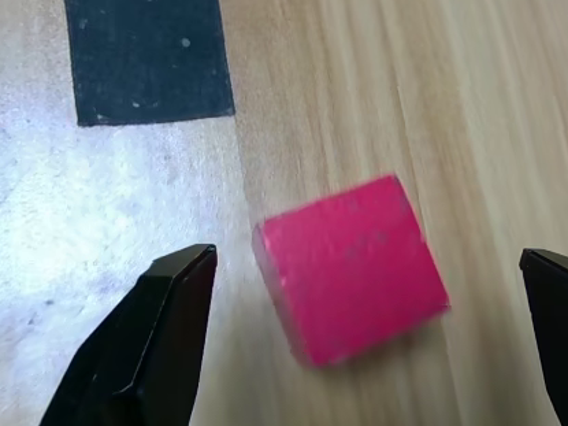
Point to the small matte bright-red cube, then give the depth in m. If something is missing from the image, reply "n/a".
352,267, 0.133 m
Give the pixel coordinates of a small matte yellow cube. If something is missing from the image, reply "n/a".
n/a
